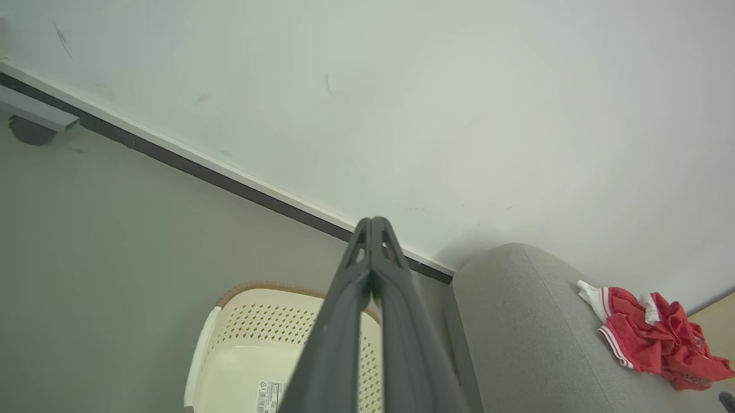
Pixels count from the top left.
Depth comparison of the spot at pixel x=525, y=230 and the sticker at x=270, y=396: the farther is the spot at pixel x=525, y=230.
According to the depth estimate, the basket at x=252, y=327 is four hundred fifty-seven millimetres from the camera.
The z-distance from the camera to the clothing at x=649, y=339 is four hundred seventy-seven millimetres.
